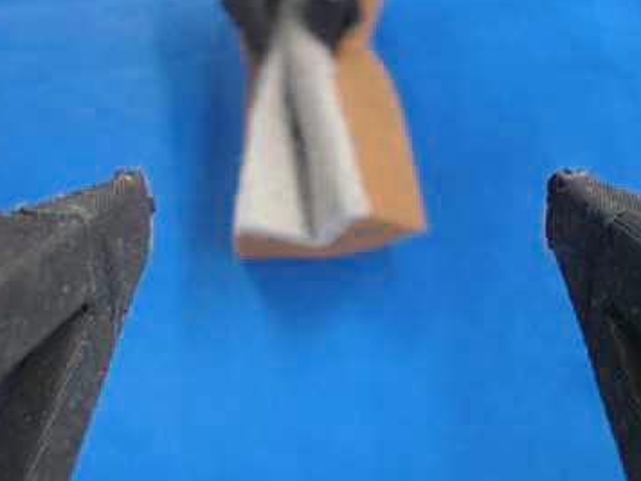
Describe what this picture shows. Two dark gripper fingers reach in from the left and right over a bright blue surface, with a blurry orange-brown and pale grey object, dark at its top, near the upper middle.
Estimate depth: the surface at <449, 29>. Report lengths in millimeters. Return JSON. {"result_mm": 381}
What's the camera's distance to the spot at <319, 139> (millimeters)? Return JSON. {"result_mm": 312}
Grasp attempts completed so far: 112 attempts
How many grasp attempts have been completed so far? 112 grasp attempts have been completed so far.
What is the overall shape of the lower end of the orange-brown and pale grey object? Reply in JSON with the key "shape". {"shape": "flared"}
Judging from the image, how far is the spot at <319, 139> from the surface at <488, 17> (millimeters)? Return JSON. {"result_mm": 101}
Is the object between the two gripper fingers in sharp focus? No, it looks blurry and soft.
